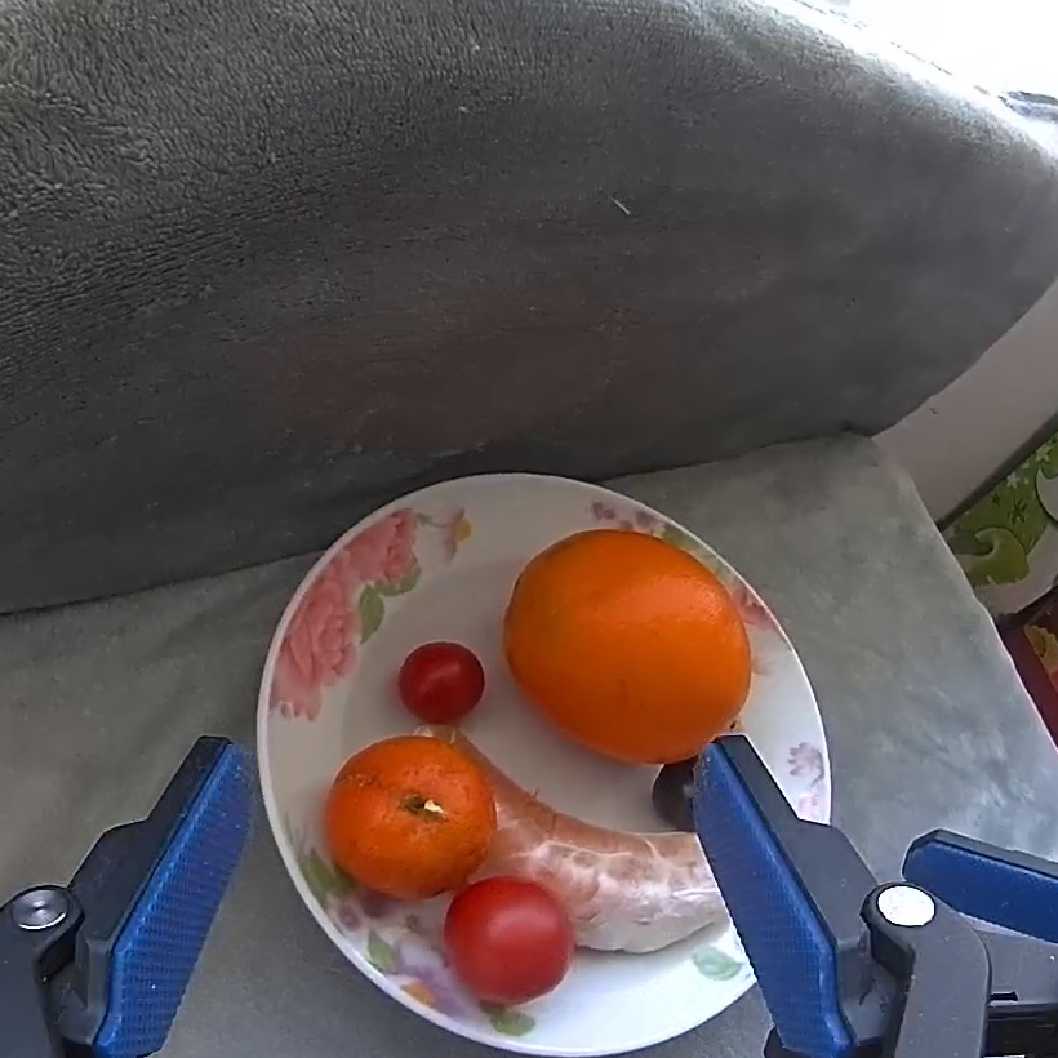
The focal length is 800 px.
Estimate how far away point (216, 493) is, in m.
0.222
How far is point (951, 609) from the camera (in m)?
0.332
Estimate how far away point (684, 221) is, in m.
0.191
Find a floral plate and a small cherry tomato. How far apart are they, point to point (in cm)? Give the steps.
Floral plate: at (419, 572), depth ≈ 24.5 cm
Small cherry tomato: at (440, 683), depth ≈ 22.5 cm
Difference in the image plane ≈ 3.2 cm
Depth difference = 24.5 - 22.5 = 2.0 cm
Distance = √(difference in the image plane² + depth difference²) = √(3.2² + 2.0²) = 3.8 cm
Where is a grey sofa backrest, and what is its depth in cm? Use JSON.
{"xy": [47, 245], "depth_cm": 11.4}
